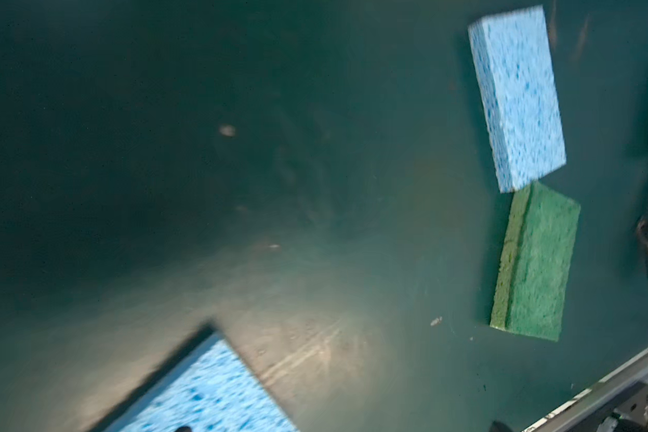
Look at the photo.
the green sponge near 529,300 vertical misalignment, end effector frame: 9.1 centimetres down.
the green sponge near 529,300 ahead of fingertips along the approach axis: 16.6 centimetres.
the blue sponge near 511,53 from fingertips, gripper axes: 12.7 centimetres to the right, 7.8 centimetres up, 22.5 centimetres forward.
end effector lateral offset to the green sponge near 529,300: 15.2 centimetres to the right.
